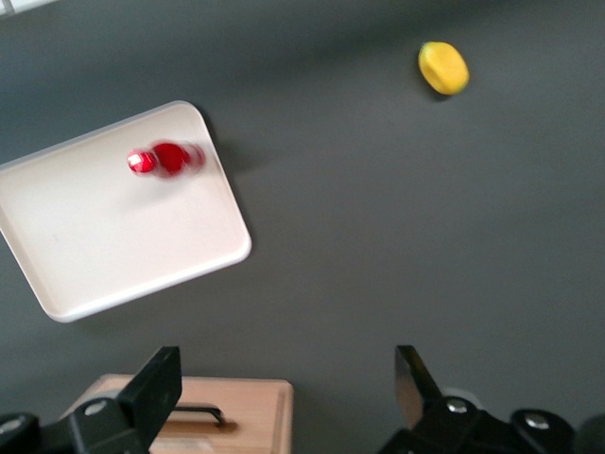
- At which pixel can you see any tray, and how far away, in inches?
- (113,255), 23.6 inches
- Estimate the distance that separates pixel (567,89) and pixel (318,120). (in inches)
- About 15.8 inches
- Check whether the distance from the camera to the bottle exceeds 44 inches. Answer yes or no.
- No
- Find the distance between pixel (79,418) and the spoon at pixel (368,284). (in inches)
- Can't see any spoon
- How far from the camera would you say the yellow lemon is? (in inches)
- About 20.5 inches
